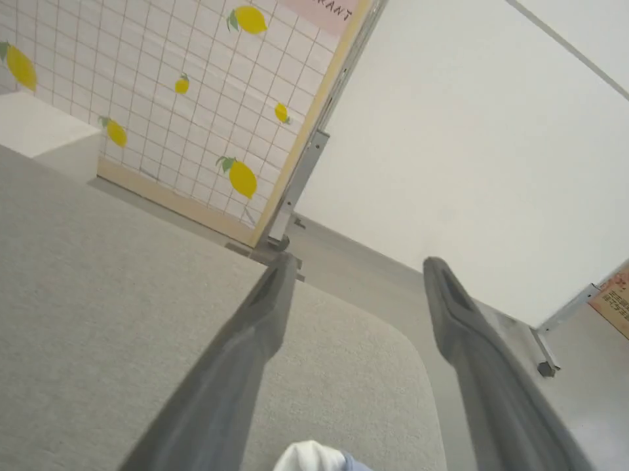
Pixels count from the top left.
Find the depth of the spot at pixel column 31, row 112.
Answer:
about 823 millimeters
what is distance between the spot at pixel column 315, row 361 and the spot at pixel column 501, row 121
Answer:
about 881 millimeters
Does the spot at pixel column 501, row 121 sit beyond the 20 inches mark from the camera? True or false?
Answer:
true
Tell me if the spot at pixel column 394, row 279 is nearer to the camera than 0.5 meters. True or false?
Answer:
false
